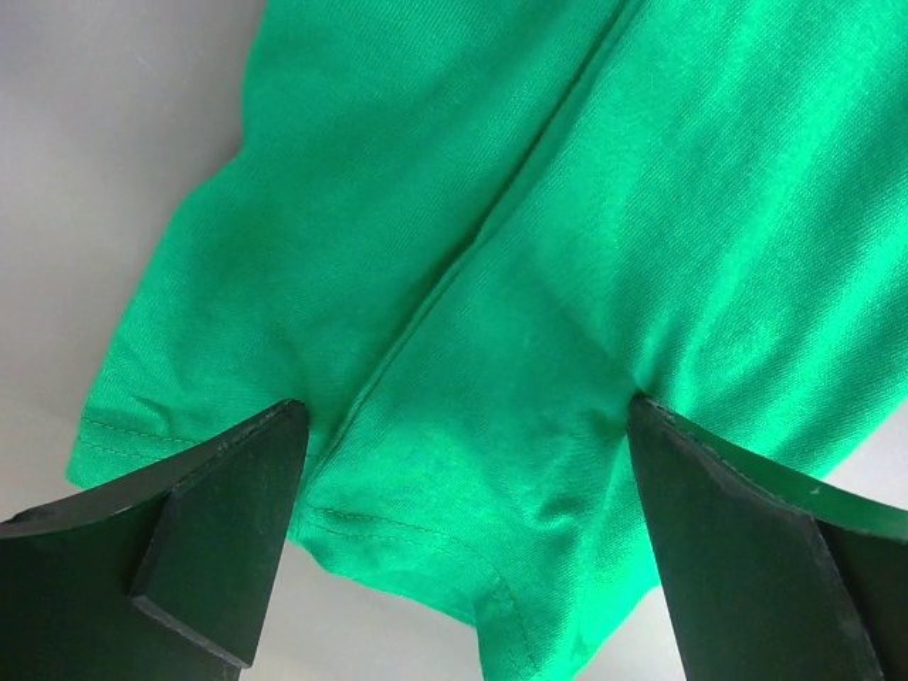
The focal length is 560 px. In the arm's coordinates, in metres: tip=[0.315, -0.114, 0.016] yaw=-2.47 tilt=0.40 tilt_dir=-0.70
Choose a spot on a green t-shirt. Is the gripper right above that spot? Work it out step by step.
Green t-shirt: at (568, 213)
Spot straight below the gripper: (464, 412)
Offset right in the picture: about 0.023 m
Offset up in the picture: about 0.055 m
Picture right, in the arm's axes = (cos(yaw), sin(yaw)) = (cos(-2.47), sin(-2.47)) = (-0.783, -0.622)
Picture up, in the arm's axes = (-sin(yaw), cos(yaw)) = (0.622, -0.783)
Move = offset right * picture right + offset up * picture up = 0.023 * (-0.783, -0.622) + 0.055 * (0.622, -0.783) = (0.016, -0.057) m
New position = tip + move = (0.315, -0.114) + (0.016, -0.057) = (0.331, -0.171) m
Distance to move = sqrt(0.016^2 + (-0.057)^2) = 0.059 m
Lined up (within 0.02 m)? 0.059 >= 0.02, so no
